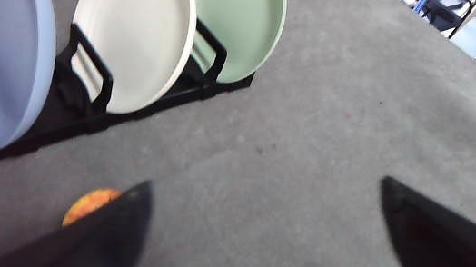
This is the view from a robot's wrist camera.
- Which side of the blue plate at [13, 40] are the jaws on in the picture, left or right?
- right
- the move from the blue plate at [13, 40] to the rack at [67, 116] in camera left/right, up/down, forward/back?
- right 25 mm, down 79 mm and forward 63 mm
